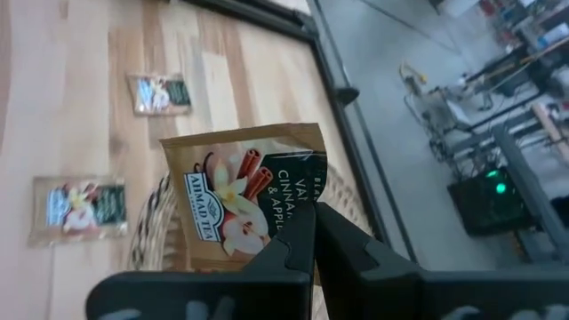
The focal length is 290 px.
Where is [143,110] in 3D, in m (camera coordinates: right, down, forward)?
(-0.179, -0.064, 0.364)

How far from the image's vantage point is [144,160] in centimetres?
33.9

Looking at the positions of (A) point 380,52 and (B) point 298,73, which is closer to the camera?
(B) point 298,73

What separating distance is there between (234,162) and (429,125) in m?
3.229

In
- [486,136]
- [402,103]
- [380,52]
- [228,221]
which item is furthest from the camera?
[380,52]

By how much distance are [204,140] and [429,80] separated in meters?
3.927

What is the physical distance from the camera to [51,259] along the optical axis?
256 mm

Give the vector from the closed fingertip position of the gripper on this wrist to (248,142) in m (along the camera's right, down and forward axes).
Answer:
(-0.025, -0.026, 0.003)

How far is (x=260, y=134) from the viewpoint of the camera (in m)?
0.109

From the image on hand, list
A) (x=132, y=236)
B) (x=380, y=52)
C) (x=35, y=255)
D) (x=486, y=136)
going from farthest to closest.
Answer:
(x=380, y=52) → (x=486, y=136) → (x=132, y=236) → (x=35, y=255)

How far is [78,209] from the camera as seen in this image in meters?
0.280

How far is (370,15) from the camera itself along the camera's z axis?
3.443 meters

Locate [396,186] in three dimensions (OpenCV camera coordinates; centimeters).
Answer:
(85.5, 19.2, 222.5)

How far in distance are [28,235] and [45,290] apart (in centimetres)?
5.1

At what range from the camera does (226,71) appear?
47.6 centimetres

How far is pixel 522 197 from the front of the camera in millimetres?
2172

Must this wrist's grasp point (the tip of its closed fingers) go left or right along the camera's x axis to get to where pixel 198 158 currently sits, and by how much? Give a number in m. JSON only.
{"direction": "left", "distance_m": 0.047}

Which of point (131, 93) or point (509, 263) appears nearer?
point (131, 93)

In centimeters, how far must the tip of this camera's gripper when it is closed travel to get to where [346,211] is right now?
40.0

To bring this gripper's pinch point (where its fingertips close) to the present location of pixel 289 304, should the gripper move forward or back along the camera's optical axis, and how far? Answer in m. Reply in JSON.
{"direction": "back", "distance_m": 0.072}

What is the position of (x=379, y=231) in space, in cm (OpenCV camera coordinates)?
(16.4, 12.3, 50.5)

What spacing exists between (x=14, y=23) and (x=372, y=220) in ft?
1.835

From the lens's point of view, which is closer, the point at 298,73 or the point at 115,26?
the point at 115,26

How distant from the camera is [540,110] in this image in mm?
2124

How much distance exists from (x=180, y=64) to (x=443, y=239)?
241.8cm

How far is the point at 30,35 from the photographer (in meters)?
0.327

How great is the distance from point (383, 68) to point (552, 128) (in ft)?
4.904
